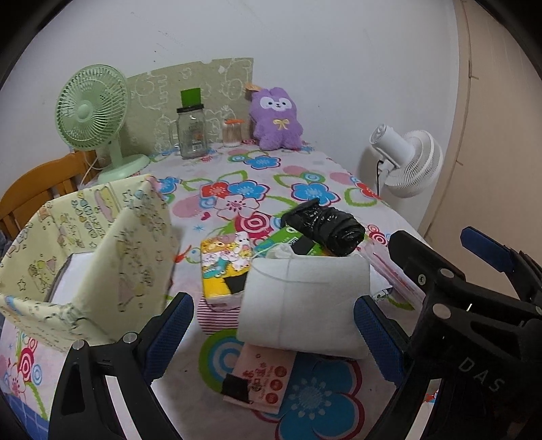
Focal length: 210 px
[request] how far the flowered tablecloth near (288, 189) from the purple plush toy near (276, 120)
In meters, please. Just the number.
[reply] 0.272
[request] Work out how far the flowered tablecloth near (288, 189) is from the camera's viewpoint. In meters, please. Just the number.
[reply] 0.342
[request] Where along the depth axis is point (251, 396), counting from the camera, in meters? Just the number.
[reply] 0.112
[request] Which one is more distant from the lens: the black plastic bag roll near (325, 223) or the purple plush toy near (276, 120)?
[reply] purple plush toy
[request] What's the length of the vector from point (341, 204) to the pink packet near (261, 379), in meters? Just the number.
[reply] 0.270
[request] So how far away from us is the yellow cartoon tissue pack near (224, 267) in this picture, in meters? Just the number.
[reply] 0.178
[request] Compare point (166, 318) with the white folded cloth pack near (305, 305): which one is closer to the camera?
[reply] point (166, 318)
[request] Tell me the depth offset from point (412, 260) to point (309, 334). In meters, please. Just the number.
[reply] 0.032
